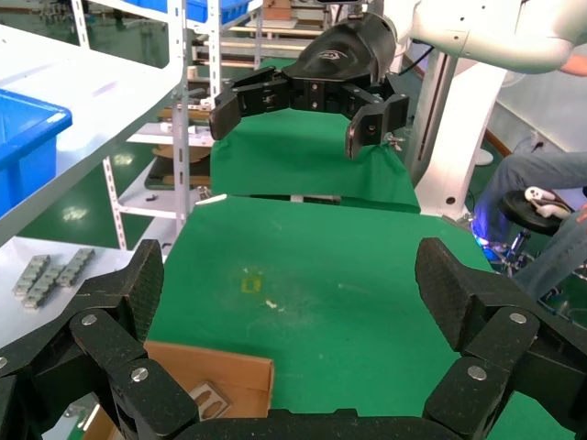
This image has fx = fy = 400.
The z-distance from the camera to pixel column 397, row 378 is 548 mm.
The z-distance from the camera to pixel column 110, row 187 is 1639 mm.
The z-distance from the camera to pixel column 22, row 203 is 324 mm.
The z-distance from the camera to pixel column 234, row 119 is 316 mm.
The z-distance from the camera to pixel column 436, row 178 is 1952 mm.
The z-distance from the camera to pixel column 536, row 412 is 526 mm.
